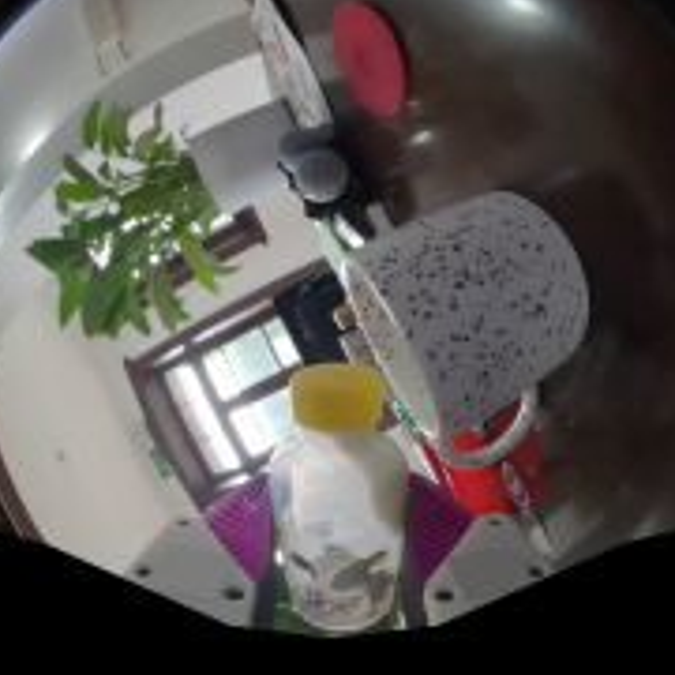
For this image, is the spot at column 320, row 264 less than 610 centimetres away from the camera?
yes
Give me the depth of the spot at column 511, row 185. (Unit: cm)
11.6 centimetres
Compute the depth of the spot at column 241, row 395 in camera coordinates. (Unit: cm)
354.6 centimetres
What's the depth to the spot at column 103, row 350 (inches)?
121.5 inches
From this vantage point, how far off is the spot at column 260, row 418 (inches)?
141.0 inches
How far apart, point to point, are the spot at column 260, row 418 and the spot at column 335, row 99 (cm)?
363.6 centimetres
